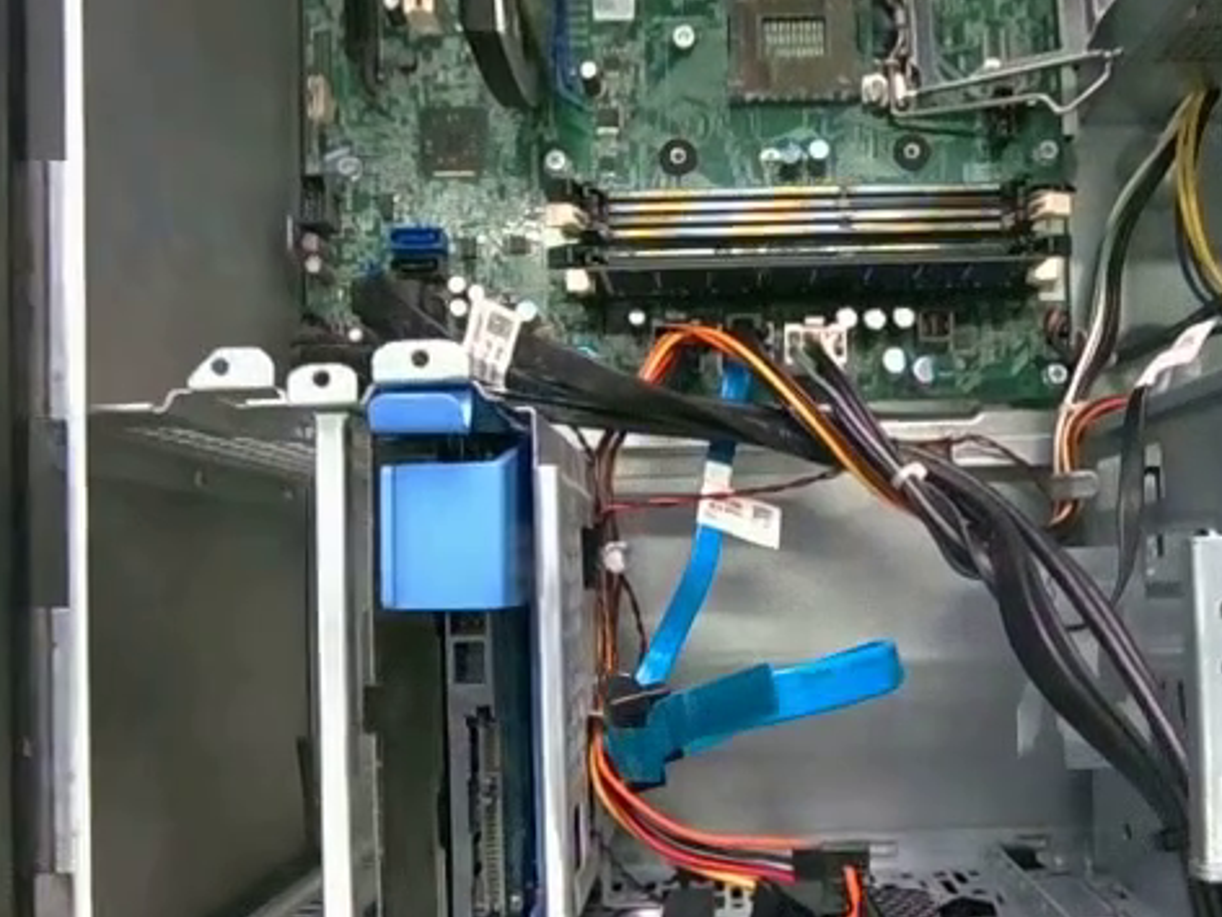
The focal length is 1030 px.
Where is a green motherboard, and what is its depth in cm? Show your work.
Position in the image: (708, 34)
Edges: (309, 158), (1067, 158)
Span in pixels = 1067 - 309 = 758 px
Real span: about 24.3 cm
Distance from the camera = focal length * real span / span in pixels = 1030 * 24.3 / 758 = 33.0 cm
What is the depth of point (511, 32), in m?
0.273
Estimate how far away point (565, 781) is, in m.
0.196
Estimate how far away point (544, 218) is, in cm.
32.7
